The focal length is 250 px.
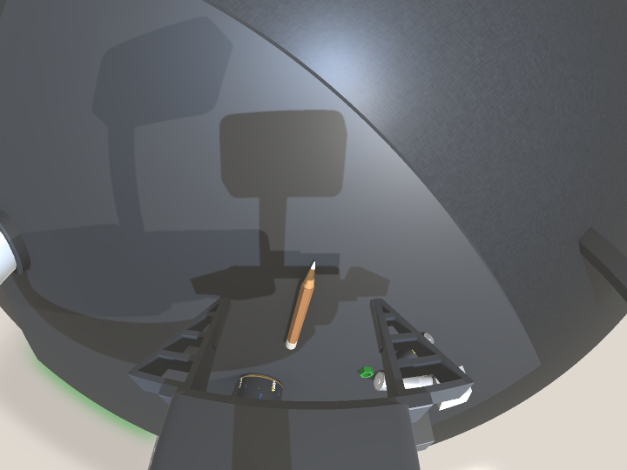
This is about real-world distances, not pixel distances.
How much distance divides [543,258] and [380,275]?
1.351 meters

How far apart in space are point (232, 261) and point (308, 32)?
675 mm

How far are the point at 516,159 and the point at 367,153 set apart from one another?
0.931 meters

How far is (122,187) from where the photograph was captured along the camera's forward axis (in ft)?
0.451

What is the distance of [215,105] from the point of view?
0.115 metres

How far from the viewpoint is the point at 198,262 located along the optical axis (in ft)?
0.550

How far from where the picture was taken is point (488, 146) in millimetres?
675

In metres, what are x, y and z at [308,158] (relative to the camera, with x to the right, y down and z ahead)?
(-0.003, -0.040, 0.131)

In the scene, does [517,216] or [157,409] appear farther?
[517,216]

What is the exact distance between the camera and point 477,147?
68.1cm

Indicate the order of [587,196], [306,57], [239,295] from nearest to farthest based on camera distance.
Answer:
[239,295]
[306,57]
[587,196]

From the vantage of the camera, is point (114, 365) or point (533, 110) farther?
point (533, 110)

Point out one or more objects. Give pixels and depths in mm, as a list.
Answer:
- battery [407,381]: 232 mm
- nut [366,372]: 230 mm
- pencil [300,308]: 176 mm

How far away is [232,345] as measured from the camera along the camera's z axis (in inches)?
8.62

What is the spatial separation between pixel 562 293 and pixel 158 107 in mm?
2038

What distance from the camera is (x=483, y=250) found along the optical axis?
88.9 centimetres

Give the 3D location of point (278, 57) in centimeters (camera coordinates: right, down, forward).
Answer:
(-1.7, -8.7, 10.3)

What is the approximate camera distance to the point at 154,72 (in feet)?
0.334
